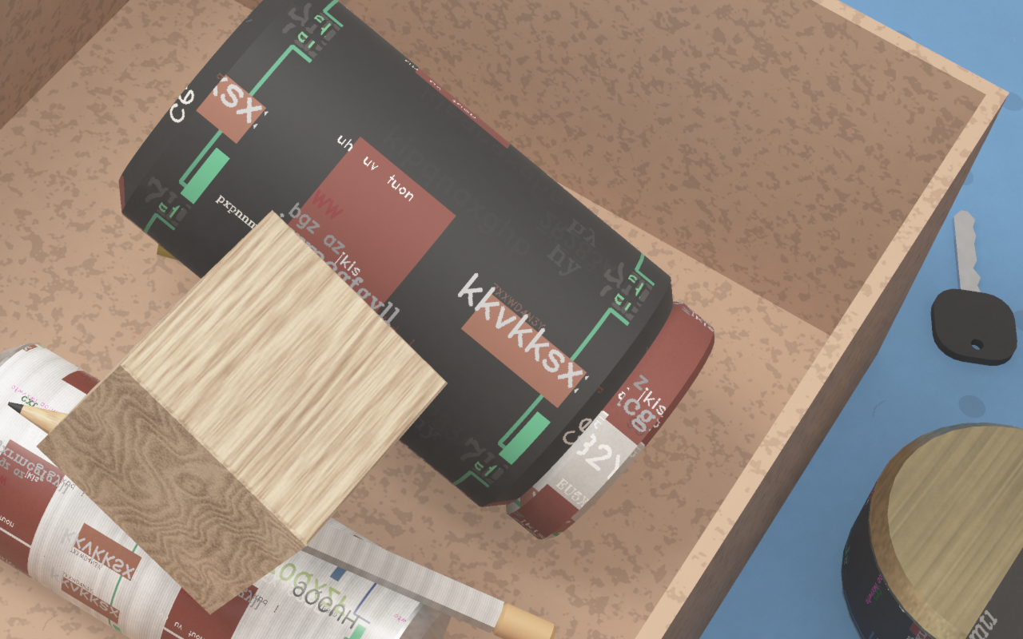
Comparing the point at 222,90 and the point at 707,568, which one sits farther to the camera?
the point at 222,90

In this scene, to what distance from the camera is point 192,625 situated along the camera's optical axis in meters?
0.712

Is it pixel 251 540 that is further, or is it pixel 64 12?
pixel 64 12

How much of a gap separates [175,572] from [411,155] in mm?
126

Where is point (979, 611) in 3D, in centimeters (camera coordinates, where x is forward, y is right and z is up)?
(77.1, 12.7, -7.9)

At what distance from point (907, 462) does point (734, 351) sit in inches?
3.01

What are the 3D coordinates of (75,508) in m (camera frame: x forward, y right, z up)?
(0.716, -0.110, -0.048)

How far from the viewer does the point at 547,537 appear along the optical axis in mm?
768

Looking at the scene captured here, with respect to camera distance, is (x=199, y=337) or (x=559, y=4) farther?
(x=559, y=4)

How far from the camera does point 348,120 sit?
0.734m

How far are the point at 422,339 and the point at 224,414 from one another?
3.71 inches

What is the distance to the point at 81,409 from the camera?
0.670m

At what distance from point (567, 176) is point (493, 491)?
0.151m

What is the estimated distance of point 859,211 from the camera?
0.823 m

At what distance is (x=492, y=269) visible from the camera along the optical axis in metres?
0.736

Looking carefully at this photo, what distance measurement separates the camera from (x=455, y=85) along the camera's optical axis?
87.3 cm

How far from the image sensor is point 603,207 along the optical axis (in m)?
0.876

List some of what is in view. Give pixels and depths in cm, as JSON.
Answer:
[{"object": "jar", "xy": [430, 253], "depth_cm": 73.3}]
